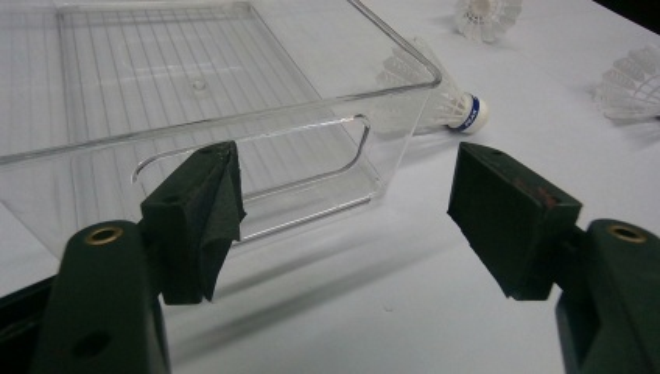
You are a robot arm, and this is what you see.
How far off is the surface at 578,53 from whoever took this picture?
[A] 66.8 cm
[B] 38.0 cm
[B]
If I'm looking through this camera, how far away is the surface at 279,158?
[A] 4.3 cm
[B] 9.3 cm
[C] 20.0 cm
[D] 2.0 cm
[C]
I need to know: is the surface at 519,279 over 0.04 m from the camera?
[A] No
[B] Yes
[B]
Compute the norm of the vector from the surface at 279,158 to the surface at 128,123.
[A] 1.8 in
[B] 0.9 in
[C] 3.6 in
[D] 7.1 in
[C]
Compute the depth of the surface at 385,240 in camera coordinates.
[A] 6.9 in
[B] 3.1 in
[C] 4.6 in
[A]
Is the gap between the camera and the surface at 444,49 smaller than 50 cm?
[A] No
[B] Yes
[B]
